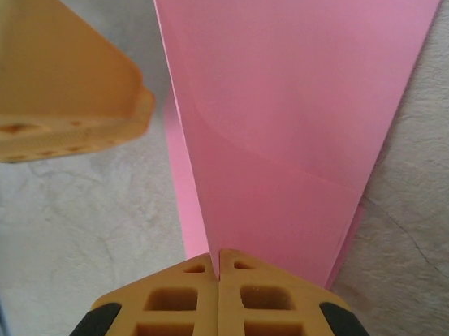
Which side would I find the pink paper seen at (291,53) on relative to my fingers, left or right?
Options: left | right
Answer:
right
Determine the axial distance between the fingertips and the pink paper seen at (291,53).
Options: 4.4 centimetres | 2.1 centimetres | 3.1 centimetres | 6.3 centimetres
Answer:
4.4 centimetres
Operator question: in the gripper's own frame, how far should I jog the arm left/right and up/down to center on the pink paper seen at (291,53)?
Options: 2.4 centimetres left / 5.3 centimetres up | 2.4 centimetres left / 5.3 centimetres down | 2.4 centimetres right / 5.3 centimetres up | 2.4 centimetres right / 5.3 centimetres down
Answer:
2.4 centimetres right / 5.3 centimetres up
